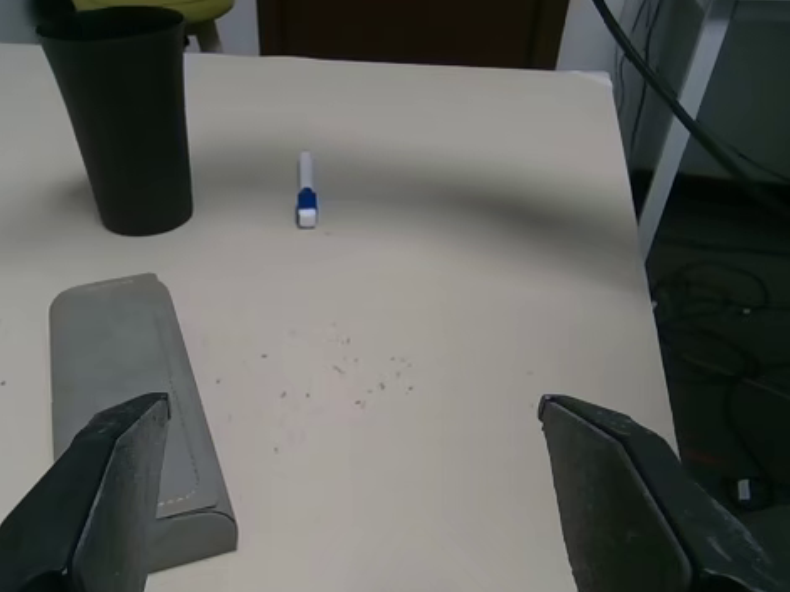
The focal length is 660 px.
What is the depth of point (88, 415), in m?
0.250
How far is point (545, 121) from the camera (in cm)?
54.5
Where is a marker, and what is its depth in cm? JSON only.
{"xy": [306, 198], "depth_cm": 42.2}
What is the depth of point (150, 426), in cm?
11.5
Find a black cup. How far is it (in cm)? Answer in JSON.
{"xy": [113, 57], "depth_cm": 33.3}
